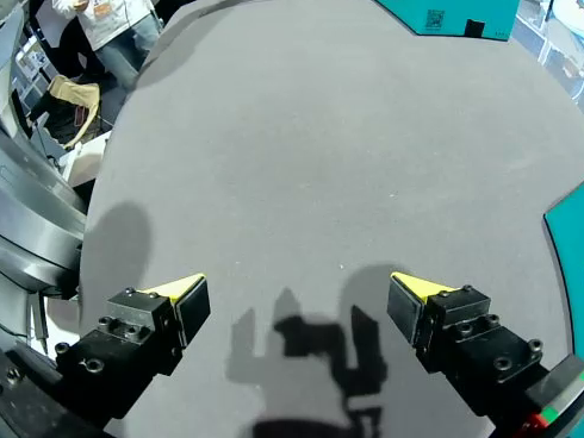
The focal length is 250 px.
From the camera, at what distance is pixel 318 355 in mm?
196

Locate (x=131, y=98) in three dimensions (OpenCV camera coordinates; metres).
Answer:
(-0.338, -0.239, 0.404)

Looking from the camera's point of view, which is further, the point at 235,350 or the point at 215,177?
the point at 215,177

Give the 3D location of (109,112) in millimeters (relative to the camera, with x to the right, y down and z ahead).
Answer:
(-1616, -867, 1634)

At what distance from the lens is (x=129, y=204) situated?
29.3cm

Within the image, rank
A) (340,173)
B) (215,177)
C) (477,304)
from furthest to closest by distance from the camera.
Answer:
(215,177) > (340,173) > (477,304)

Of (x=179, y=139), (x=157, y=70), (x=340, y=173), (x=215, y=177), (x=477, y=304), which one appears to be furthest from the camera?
(x=157, y=70)

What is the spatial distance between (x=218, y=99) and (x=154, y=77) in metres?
0.226

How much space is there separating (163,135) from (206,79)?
0.132m

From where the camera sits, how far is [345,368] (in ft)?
0.615

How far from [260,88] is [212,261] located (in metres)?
0.254

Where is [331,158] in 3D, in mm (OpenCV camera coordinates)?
(44, -66, 269)

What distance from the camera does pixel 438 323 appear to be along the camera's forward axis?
0.072 metres

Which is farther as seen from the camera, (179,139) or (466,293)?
(179,139)

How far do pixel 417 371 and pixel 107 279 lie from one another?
13.94 inches

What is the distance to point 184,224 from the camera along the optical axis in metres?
0.267

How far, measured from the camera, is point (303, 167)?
10.66 inches

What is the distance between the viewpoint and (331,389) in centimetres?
18.1

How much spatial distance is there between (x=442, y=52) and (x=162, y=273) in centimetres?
54.9

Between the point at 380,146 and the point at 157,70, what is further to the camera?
the point at 157,70

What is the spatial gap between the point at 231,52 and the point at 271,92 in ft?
0.566

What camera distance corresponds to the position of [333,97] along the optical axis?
1.008 ft

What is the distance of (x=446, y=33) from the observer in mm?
336
